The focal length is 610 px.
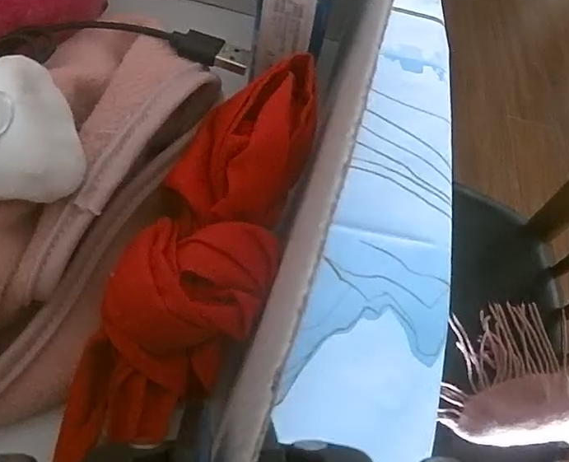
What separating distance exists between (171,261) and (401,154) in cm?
14.4

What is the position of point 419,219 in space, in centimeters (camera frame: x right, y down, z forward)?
(6.1, -0.6, 27.2)

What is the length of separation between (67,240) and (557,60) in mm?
1637

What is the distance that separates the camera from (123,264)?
0.188 m

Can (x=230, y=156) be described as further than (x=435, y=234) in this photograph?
No

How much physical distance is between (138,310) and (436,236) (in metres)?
0.145

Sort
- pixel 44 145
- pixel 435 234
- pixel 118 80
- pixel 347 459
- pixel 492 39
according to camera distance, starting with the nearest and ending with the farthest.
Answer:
pixel 347 459 → pixel 44 145 → pixel 118 80 → pixel 435 234 → pixel 492 39

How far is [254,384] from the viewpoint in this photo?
0.120 m

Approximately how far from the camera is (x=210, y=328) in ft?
0.589

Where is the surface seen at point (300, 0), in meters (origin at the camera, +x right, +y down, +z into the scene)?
(0.007, -0.087, 0.219)

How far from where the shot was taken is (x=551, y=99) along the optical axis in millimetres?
1437

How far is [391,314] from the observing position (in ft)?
0.815

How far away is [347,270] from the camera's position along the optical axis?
253 millimetres

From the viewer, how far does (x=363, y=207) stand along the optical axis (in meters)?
0.268

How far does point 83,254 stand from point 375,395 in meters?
0.122

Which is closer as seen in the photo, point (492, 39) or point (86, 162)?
point (86, 162)

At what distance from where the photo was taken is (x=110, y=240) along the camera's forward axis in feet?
0.670

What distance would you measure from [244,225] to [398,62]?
166 millimetres

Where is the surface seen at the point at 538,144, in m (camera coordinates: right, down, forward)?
(0.599, -0.209, 1.350)

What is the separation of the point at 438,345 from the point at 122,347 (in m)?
0.132

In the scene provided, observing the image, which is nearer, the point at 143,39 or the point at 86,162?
the point at 86,162

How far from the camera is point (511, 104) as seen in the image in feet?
4.580

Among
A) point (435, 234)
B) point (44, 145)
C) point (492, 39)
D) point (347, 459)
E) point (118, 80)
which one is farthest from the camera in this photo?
point (492, 39)
